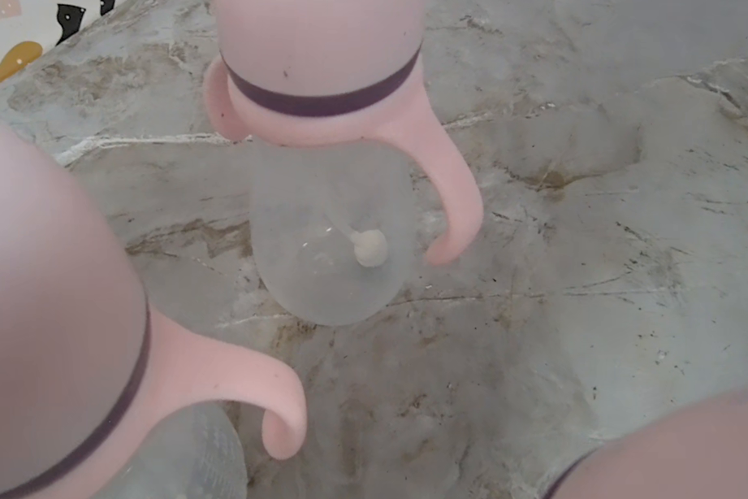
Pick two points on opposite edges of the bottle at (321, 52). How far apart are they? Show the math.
Actual size ≈ 7.0 cm
Edges: (204, 77), (423, 32)
Size in pixels = √((423 - 204)² + (77 - 32)²) = 224 px
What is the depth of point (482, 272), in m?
0.289
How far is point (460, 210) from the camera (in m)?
0.184
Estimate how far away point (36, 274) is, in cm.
9.5
